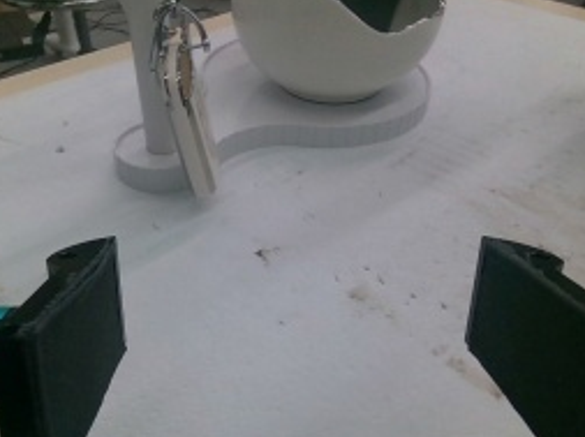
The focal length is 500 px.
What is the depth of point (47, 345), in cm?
7.3
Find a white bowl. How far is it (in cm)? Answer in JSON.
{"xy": [317, 49], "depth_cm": 28.7}
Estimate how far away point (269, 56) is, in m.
0.306
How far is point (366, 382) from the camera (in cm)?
19.8
